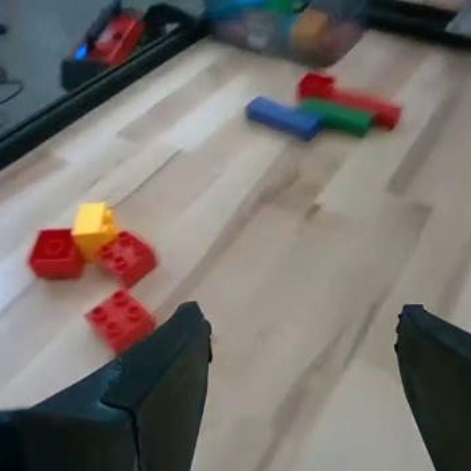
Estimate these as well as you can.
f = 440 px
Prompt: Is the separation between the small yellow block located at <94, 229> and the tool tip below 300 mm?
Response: yes

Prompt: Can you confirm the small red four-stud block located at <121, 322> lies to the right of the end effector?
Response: no

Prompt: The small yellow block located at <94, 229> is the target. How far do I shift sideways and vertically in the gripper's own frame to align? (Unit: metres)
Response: left 0.133 m, then down 0.039 m

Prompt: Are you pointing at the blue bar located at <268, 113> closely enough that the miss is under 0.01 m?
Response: no

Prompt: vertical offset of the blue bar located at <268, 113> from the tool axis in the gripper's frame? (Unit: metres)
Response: up 0.032 m

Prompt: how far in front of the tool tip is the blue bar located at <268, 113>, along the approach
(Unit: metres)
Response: around 0.352 m

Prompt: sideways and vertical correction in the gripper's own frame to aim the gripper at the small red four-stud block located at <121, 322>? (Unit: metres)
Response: left 0.102 m, then down 0.085 m

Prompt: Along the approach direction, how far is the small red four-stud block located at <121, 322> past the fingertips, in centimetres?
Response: around 14.7 cm

